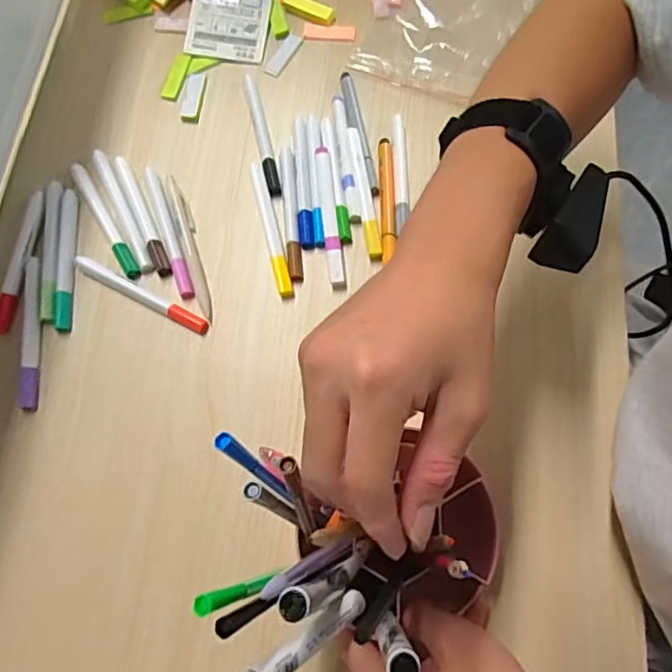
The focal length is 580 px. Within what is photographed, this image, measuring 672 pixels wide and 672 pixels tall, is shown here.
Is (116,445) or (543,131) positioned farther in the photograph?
(116,445)

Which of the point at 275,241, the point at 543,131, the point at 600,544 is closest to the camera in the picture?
the point at 543,131

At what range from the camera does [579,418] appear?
0.460 meters

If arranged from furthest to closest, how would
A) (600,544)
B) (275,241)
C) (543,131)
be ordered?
1. (275,241)
2. (600,544)
3. (543,131)

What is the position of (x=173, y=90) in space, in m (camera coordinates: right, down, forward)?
(-0.154, -0.236, 0.551)

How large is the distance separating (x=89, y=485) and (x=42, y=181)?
0.272m

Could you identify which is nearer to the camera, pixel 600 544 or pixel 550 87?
pixel 550 87

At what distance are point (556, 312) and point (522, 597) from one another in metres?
0.221

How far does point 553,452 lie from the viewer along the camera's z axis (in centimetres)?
45.6

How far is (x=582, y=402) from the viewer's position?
0.463 metres

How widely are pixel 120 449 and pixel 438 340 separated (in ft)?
1.052

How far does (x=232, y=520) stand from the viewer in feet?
1.489

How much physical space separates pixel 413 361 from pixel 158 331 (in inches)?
12.59

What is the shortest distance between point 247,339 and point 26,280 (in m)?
0.192

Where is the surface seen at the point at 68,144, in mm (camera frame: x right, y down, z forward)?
(-244, -177, 540)

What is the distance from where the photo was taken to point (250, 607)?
0.970 ft

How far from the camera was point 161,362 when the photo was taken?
19.14 inches

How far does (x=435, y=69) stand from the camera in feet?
1.693

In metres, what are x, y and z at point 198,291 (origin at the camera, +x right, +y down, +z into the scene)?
(-0.114, -0.039, 0.495)

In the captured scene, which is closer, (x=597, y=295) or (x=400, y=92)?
(x=597, y=295)

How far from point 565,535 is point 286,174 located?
1.242 feet

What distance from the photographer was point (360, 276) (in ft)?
1.619

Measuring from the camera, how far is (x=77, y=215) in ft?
1.697
